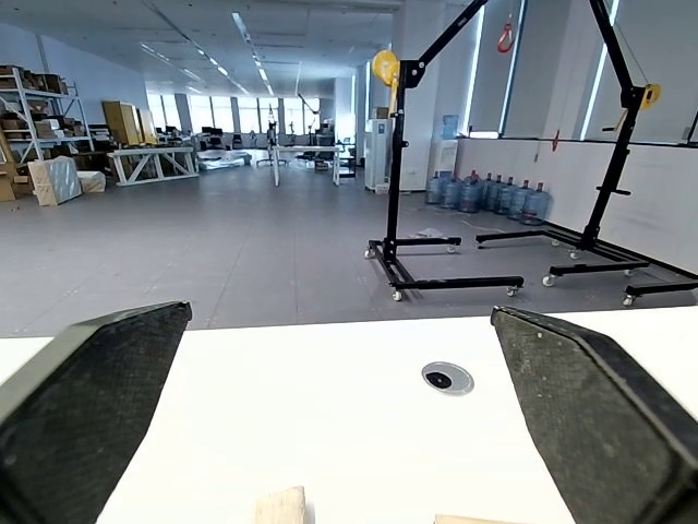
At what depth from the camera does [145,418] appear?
7.7 cm

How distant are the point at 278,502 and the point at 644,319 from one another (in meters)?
0.581

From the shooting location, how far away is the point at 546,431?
7.2cm

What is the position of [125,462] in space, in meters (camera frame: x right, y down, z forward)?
(-0.047, 0.037, 0.069)

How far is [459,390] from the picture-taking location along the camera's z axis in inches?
14.83

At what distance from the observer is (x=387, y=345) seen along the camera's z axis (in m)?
0.449

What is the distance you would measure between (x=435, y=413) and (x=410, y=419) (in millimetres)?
29

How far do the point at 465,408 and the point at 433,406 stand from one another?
0.108 ft

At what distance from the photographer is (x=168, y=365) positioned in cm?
8.7

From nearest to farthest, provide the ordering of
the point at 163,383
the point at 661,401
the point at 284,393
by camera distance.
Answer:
1. the point at 661,401
2. the point at 163,383
3. the point at 284,393

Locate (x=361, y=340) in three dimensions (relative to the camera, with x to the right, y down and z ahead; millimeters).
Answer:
(16, 77, 459)

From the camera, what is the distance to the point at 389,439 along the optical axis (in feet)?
1.044

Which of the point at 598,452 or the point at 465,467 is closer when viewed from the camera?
the point at 598,452

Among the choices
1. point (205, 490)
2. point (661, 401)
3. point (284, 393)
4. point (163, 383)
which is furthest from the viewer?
point (284, 393)

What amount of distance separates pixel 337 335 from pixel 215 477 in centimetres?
23.0

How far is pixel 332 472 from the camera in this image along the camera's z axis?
28.7 centimetres

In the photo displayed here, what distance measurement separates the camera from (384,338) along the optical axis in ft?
1.517

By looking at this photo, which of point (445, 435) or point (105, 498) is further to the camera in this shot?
point (445, 435)

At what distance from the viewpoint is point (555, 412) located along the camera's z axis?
69 mm

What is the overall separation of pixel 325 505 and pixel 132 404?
24.0 cm

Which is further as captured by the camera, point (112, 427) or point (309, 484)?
point (309, 484)

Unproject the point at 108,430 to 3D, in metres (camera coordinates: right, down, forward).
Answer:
(-0.047, 0.028, 0.064)
